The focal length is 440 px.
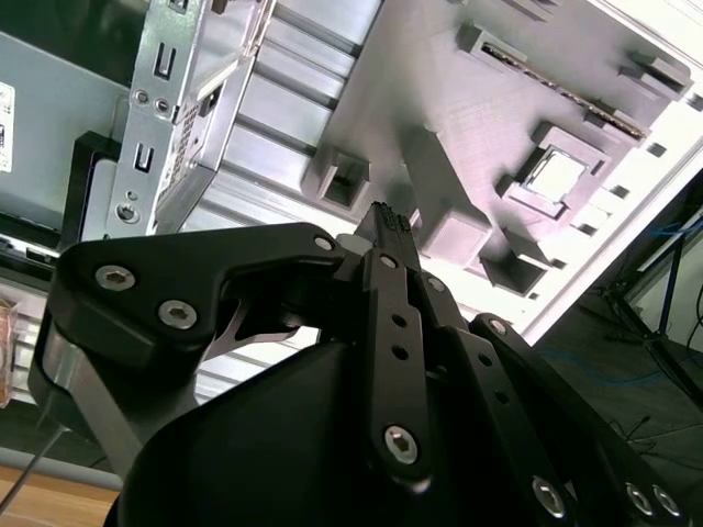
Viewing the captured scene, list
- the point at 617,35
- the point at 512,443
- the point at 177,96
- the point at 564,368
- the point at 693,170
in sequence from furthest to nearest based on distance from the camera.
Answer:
the point at 564,368 > the point at 693,170 > the point at 617,35 > the point at 177,96 > the point at 512,443

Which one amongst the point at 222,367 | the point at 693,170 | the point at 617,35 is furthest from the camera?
the point at 222,367

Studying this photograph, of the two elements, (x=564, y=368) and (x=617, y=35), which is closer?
(x=617, y=35)

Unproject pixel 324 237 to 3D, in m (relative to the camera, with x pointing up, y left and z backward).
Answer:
(0.007, 0.007, -0.122)

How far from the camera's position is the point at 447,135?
326mm

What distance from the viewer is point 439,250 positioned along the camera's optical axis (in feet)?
0.713

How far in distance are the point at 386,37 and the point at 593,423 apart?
27.3 centimetres

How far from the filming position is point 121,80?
16.4 centimetres

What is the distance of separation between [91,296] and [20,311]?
1.514 ft

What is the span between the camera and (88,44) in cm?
26.7

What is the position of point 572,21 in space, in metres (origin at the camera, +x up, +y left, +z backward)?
(0.158, -0.147, -0.283)

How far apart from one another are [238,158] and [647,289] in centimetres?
136.4

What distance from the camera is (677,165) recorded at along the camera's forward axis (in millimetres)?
347

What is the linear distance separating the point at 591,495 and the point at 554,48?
299 millimetres

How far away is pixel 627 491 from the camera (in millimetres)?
78

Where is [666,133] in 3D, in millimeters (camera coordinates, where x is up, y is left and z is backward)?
(99, -244, -333)

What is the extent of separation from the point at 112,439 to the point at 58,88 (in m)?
0.150

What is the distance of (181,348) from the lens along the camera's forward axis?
7.0cm

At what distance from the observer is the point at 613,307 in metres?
1.309

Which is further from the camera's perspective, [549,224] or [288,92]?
[549,224]

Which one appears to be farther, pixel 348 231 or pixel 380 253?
pixel 348 231

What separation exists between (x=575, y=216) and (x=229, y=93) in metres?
0.292

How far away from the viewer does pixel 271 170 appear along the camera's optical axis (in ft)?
1.140
